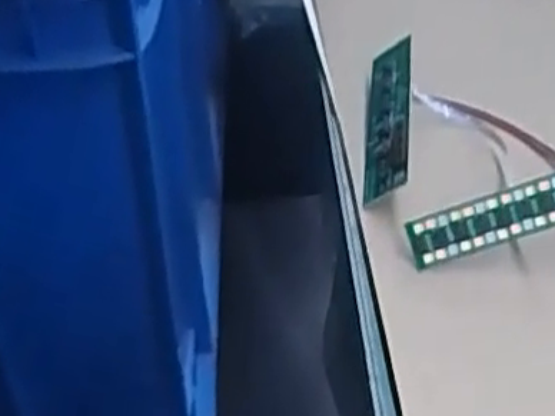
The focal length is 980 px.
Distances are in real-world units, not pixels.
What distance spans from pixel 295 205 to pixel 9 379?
51.7 centimetres

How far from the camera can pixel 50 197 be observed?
1.137 ft

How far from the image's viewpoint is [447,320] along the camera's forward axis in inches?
12.53

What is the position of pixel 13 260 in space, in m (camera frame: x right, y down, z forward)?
(-0.096, 0.019, 0.369)

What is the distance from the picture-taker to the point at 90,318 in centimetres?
39.4

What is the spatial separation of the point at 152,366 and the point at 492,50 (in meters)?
0.291

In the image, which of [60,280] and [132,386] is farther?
[132,386]

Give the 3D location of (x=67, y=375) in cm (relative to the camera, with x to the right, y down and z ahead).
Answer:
(-8.6, 6.9, 41.6)

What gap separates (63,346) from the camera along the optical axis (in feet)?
1.324

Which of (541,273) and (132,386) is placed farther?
(132,386)

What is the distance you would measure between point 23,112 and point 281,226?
0.567 metres

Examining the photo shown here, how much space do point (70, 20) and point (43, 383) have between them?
0.178 m

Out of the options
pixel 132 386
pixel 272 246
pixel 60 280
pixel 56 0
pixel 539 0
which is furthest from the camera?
pixel 272 246

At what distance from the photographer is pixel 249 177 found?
0.875m

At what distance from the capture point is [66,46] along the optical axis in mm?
302

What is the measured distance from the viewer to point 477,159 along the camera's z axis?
0.384 meters

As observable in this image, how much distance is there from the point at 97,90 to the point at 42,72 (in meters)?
0.017

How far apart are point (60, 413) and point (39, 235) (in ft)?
0.346

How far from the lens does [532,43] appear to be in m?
0.564

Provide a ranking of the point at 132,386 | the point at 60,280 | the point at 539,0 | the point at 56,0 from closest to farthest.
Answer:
the point at 56,0
the point at 60,280
the point at 132,386
the point at 539,0

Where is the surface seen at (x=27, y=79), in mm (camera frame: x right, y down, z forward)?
(-75, -39, 305)

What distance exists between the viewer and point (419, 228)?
33.2 cm
